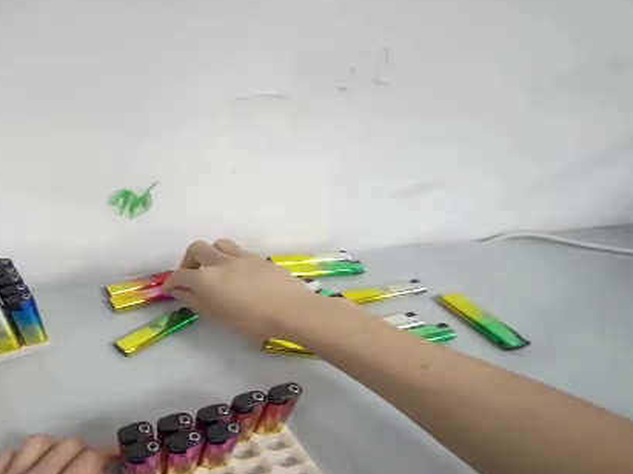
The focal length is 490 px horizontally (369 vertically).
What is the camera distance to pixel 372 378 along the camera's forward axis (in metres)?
0.30

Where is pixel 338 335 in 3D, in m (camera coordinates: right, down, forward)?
(0.014, 0.079, 0.311)

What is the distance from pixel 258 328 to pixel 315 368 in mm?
94

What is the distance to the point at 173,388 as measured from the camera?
34.0 centimetres

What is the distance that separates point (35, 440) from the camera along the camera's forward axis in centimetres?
24.2

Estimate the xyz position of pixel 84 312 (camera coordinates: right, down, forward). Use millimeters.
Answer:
(-199, 84, 398)

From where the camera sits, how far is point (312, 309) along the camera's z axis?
325 millimetres

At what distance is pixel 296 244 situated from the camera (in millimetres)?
527

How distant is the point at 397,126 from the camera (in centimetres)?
46.7

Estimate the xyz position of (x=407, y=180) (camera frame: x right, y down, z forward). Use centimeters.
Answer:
(7.2, -6.2, 51.5)

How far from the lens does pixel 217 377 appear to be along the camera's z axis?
1.184 ft

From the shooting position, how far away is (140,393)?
0.33 metres

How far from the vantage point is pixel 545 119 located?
0.54 metres
